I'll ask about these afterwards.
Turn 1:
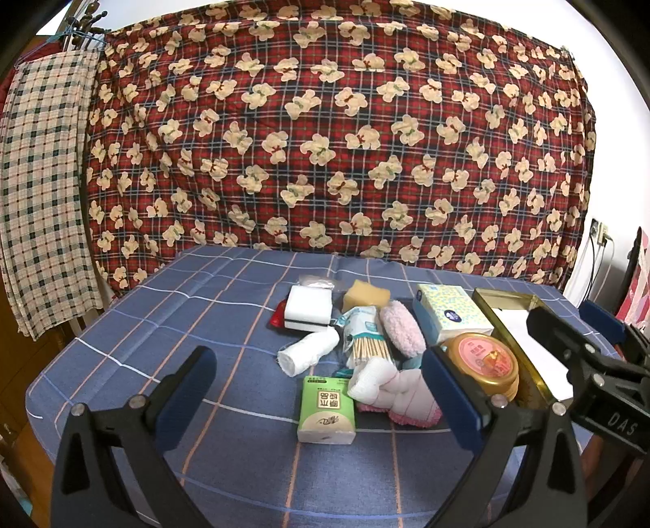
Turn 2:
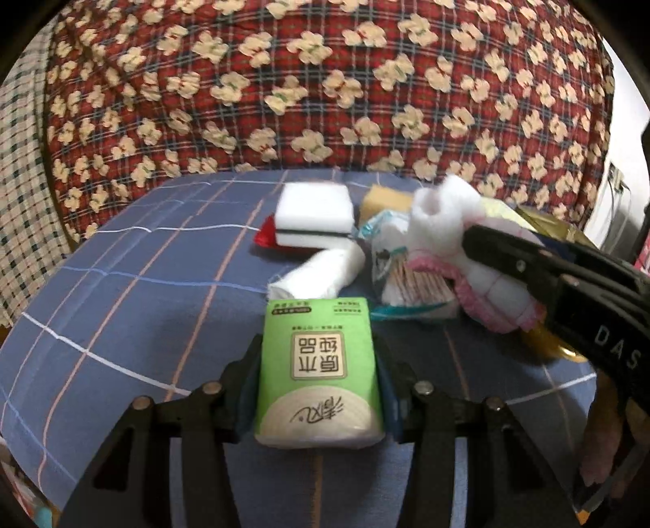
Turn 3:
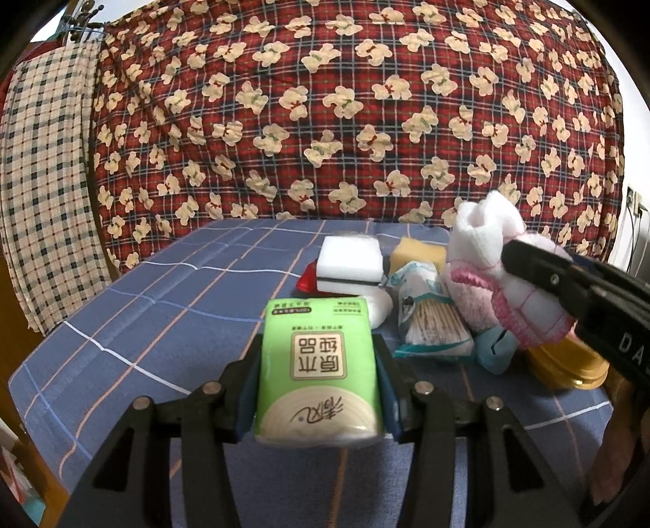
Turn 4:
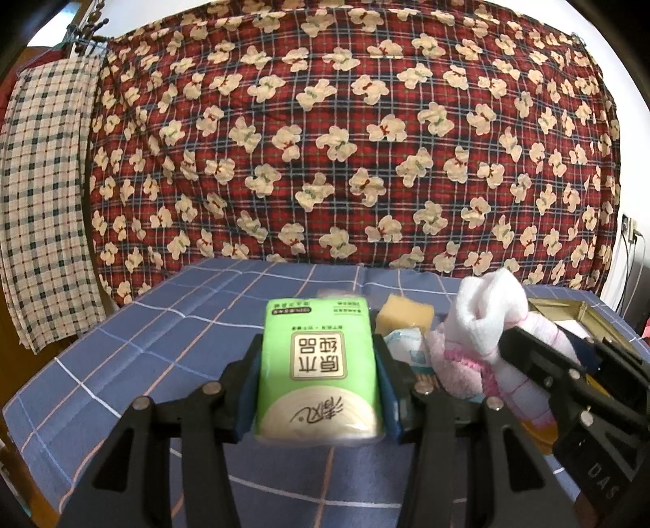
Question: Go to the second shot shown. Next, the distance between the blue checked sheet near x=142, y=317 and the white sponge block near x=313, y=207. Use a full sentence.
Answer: Measured in 3D, the distance from the blue checked sheet near x=142, y=317 to the white sponge block near x=313, y=207 is 15.5 cm.

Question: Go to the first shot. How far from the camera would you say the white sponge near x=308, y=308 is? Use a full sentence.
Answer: The z-distance from the camera to the white sponge near x=308, y=308 is 29.1 cm.

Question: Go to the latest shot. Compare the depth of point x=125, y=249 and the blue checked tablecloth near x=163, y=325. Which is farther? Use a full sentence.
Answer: Between point x=125, y=249 and the blue checked tablecloth near x=163, y=325, the greater distance from the camera belongs to point x=125, y=249.

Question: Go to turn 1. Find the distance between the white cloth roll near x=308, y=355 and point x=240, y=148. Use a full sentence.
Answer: The white cloth roll near x=308, y=355 and point x=240, y=148 sit about 47.6 cm from each other.

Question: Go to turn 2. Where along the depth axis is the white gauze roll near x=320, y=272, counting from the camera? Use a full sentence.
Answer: Seen from the camera, the white gauze roll near x=320, y=272 lies at a depth of 16.2 cm.

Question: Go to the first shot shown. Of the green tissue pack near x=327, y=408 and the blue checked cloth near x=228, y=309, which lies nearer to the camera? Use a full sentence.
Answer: Of the green tissue pack near x=327, y=408 and the blue checked cloth near x=228, y=309, nearest the camera position is the green tissue pack.

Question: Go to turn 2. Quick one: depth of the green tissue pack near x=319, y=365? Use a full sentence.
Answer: The estimated depth of the green tissue pack near x=319, y=365 from the camera is 9.2 cm.

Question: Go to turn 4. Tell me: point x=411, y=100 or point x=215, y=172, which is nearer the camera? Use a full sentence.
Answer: From the camera's viewpoint, the closer of point x=411, y=100 and point x=215, y=172 is point x=411, y=100.

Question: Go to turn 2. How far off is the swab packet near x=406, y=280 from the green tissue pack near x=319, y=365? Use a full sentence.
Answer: In the real scene, the green tissue pack near x=319, y=365 and the swab packet near x=406, y=280 are separated by 9.7 cm, point to point.

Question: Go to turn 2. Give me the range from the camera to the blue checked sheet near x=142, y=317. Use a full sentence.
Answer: Looking through the camera, the blue checked sheet near x=142, y=317 is about 15.4 cm away.

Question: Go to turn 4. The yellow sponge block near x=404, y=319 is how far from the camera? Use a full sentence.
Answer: In camera coordinates, the yellow sponge block near x=404, y=319 has a depth of 26.6 cm.

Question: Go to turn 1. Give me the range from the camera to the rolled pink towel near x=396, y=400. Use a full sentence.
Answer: The distance between the lens and the rolled pink towel near x=396, y=400 is 20.3 cm.

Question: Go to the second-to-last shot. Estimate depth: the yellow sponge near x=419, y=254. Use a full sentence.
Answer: In camera coordinates, the yellow sponge near x=419, y=254 has a depth of 27.1 cm.

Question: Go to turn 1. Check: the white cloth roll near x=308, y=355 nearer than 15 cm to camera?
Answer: No

